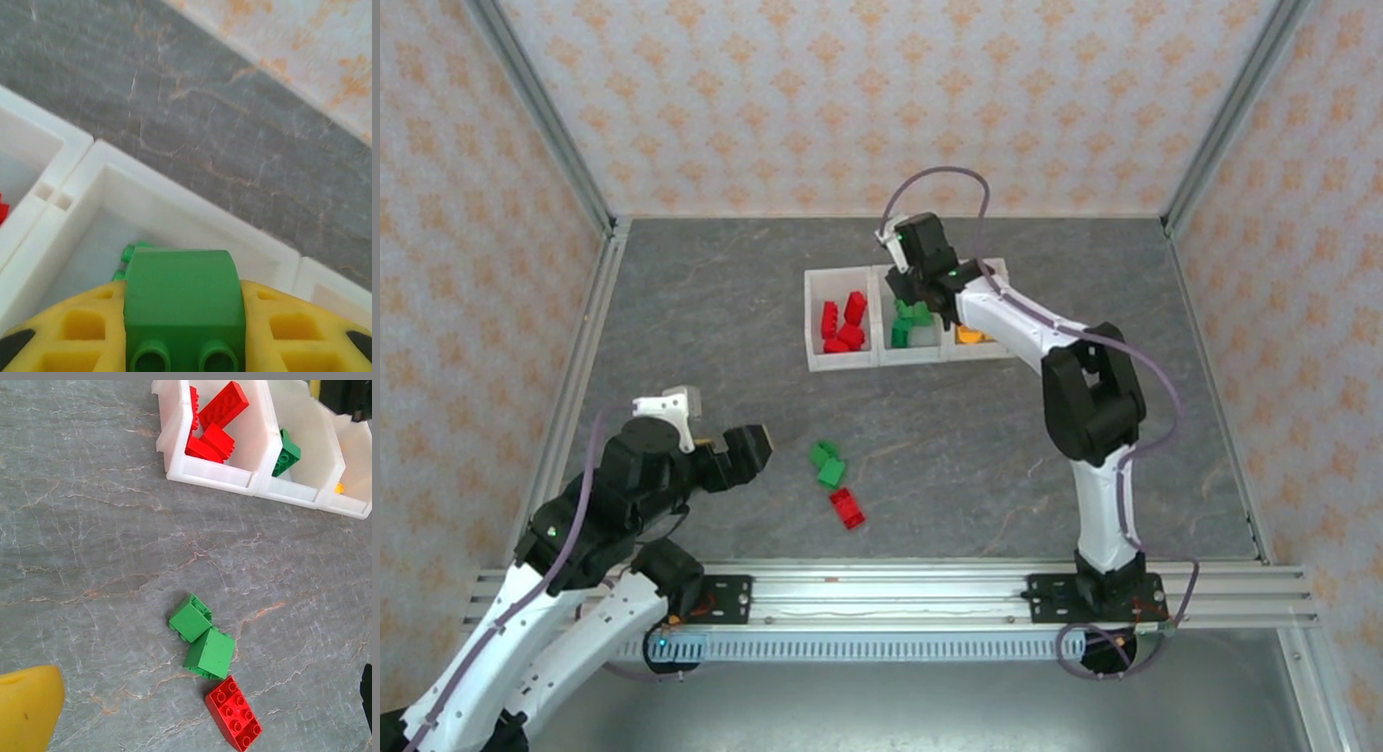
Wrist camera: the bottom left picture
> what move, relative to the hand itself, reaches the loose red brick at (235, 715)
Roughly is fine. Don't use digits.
twenty-five millimetres to the right, one hundred eighty-three millimetres down, one hundred thirty-one millimetres forward
